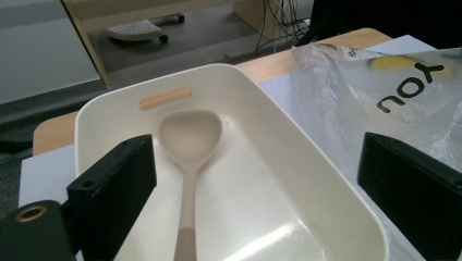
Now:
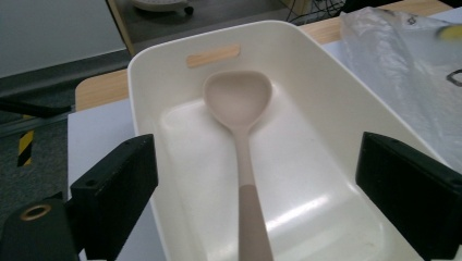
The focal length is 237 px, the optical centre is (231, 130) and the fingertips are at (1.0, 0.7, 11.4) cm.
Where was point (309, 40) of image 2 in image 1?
[251, 82]
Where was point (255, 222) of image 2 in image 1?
out of view
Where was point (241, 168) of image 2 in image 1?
[183, 209]
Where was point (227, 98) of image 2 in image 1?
[179, 137]
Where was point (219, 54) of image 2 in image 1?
[171, 96]
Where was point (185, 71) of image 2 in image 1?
[138, 113]
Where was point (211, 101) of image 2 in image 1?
[165, 140]
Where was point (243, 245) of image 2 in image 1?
out of view
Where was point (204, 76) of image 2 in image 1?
[157, 117]
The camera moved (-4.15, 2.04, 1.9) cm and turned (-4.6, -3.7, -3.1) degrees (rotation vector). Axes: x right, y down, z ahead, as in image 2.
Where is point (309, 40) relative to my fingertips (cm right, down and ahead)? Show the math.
In image 1: (251, 82)
Lens distortion: small
With the camera's turn undone = (251, 82) rotated by (4.6, 3.7, 3.1) degrees = (270, 63)
Shift in x = 270 - 309 = -39 px
Pixels from centre = 270 - 231 = 39 px
Depth = (focal length × move right - pixels from centre × move ahead) / shift = (237 × (-4.15) - 39 × 1.9) / (-39) = (-983.55 - 74.1) / (-39) = -1057.65 / (-39) = 27.1 cm
Right of the camera ≈ 9.1 cm
Down from the camera ≈ -10.4 cm
Offset = (right, down, depth) - fingertips = (9.1, -10.4, 27.1) - (1.0, 0.7, 11.4) = (8.1, -11.1, 15.7) cm
Would closing now pinch that exact spot? no
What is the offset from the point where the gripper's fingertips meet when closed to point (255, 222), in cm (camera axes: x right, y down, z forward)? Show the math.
In image 1: out of view, so can't triangulate
Depth by eye ≈ 15.7 cm
Right of the camera = (x - centre x) × depth / focal length = (255 - 231) × 15.7 / 237 = 1.6 cm
Down from the camera = (y - centre y) × depth / focal length = (222 - 130) × 15.7 / 237 = 6.1 cm
Offset = (right, down, depth) - fingertips = (1.6, 6.1, 15.7) - (1.0, 0.7, 11.4) = (0.6, 5.4, 4.3) cm
Would closing now pinch that exact spot? no
